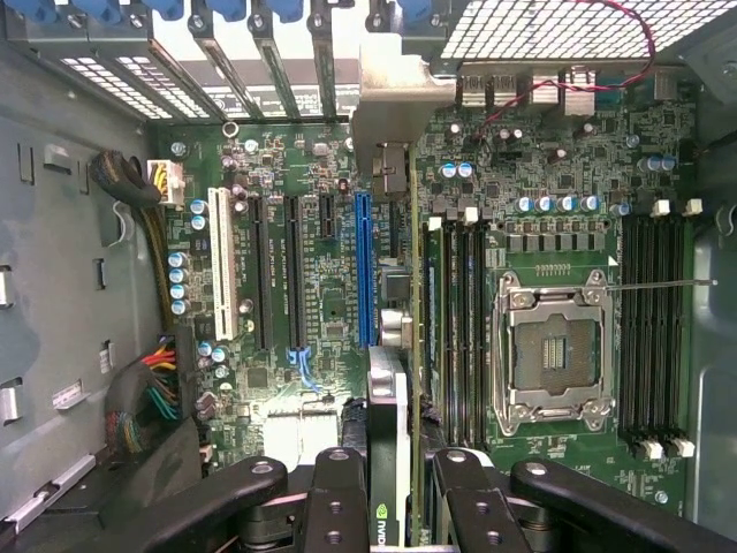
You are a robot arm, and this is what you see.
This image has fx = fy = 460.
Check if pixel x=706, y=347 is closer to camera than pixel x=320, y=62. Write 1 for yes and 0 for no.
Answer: 0
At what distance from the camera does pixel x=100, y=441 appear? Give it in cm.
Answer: 19.9 centimetres
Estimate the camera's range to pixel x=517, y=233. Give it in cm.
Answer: 27.3 centimetres
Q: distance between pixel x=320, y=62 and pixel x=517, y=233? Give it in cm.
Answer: 15.4 centimetres
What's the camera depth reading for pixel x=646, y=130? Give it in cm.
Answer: 27.4 centimetres
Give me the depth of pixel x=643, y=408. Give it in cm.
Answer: 28.3 centimetres
